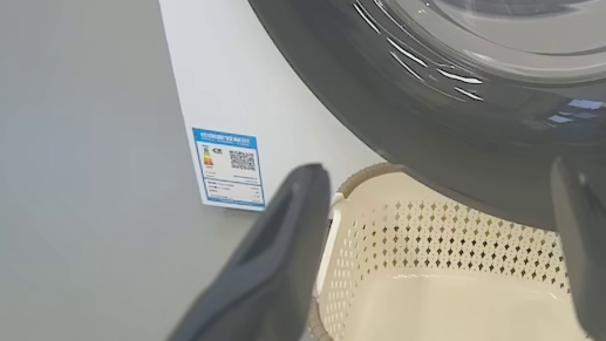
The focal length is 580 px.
Input: What's the depth to point column 8, row 210?
Output: About 724 mm
Input: If I drew a straight line from point column 22, row 199 to point column 35, row 336, how long would it be?
Output: About 185 mm
Input: Please tell me the depth of point column 42, row 53 as seen from the camera.
Output: About 918 mm
Input: does the camera sit more than 500 mm from point column 22, row 199
Write 1 for yes and 0 for no.
Output: 1
